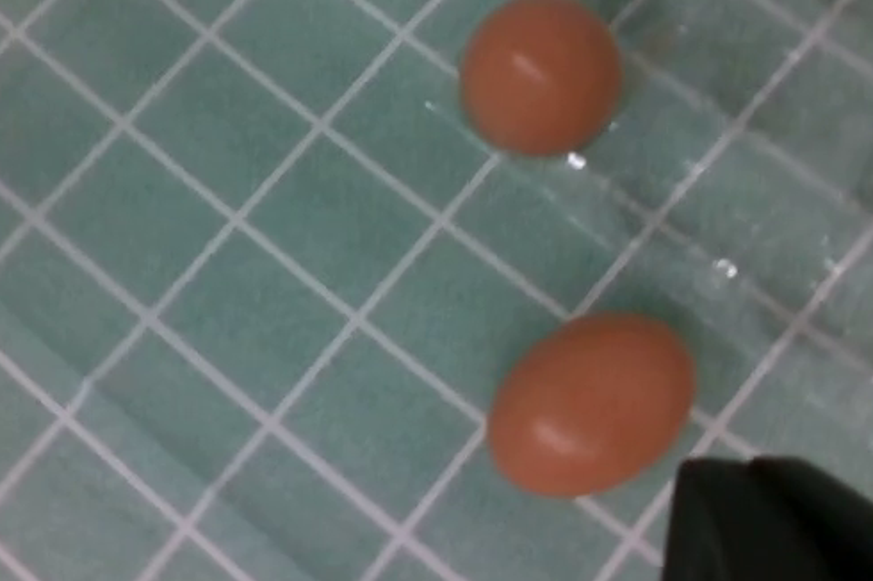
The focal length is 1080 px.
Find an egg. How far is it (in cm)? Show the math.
Position in the image: (588, 410)
Edge pixels: (499, 470), (681, 344)
Apparent size = sqrt((681 - 499)^2 + (470 - 344)^2) = 221 px
Actual size ≈ 5.7 cm
Distance = focal length * actual size / apparent size = 1080 * 5.7 / 221 = 27.9 cm
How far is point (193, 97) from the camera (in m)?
0.341
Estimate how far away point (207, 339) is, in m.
0.322
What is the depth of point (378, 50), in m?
0.343
